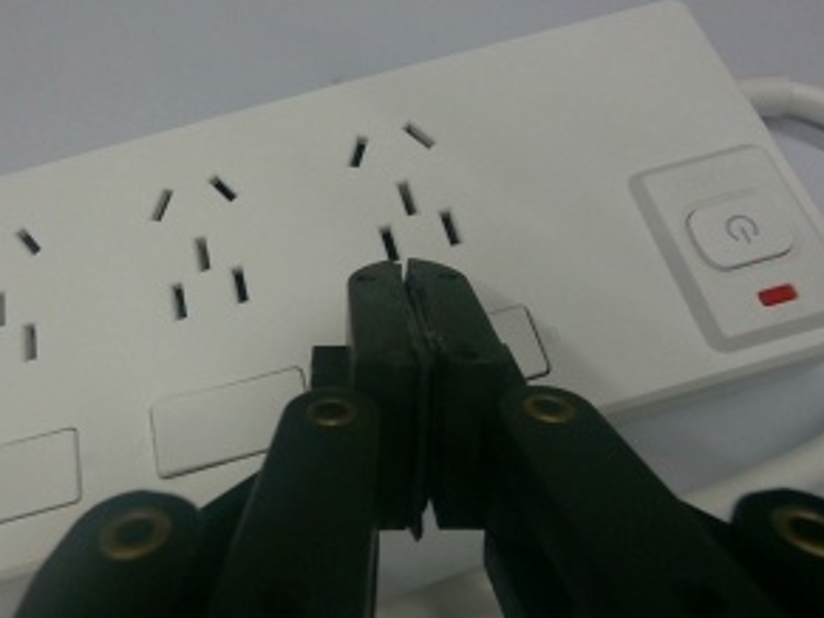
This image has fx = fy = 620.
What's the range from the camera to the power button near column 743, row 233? In this image, the depth of the power button near column 743, row 233 is roughly 116 mm.
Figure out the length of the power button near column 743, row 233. The longest measurement of the power button near column 743, row 233 is around 18 mm.
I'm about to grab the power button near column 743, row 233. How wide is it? A gripper closing on the power button near column 743, row 233 needs an opening of about 13 mm.
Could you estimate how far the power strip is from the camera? The power strip is at a depth of 125 mm.
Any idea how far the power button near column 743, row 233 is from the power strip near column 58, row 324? The vector from the power button near column 743, row 233 to the power strip near column 58, row 324 has a length of 135 mm.
